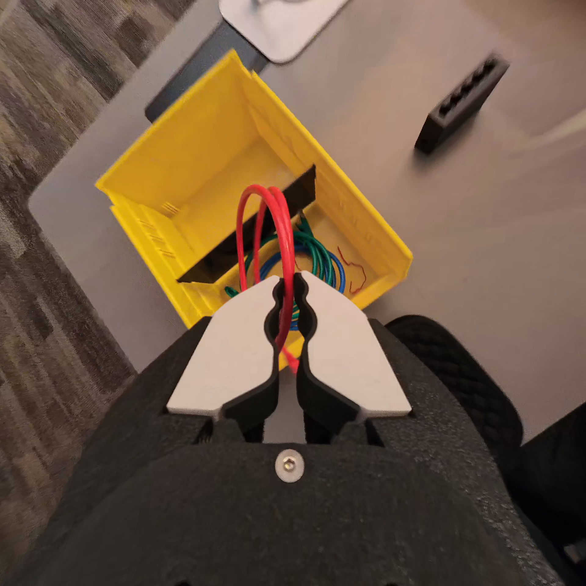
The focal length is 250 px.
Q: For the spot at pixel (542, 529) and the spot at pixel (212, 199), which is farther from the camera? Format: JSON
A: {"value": "spot at pixel (542, 529)"}
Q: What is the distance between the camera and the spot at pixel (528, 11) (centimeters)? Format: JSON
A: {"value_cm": 29.4}
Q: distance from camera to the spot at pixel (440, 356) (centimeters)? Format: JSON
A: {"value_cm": 28.1}
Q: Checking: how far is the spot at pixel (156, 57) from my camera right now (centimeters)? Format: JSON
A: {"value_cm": 40.3}
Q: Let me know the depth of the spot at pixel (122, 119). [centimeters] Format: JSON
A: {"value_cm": 41.1}
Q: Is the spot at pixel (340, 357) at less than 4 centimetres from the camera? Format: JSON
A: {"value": false}
